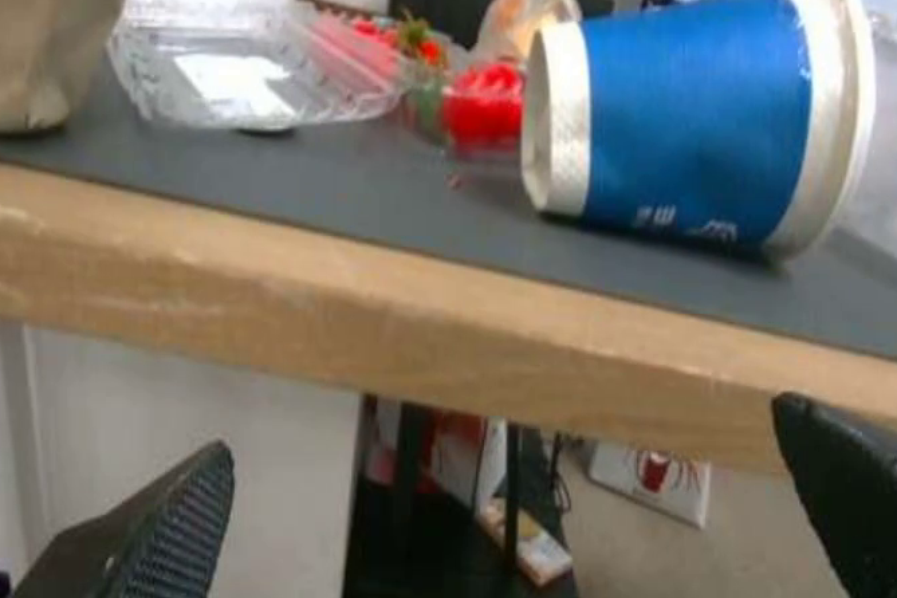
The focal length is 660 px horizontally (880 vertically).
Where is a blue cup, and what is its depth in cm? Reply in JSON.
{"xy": [709, 118], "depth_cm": 22.9}
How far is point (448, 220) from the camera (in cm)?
22.4
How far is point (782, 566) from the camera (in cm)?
150.5
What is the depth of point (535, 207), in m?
0.257
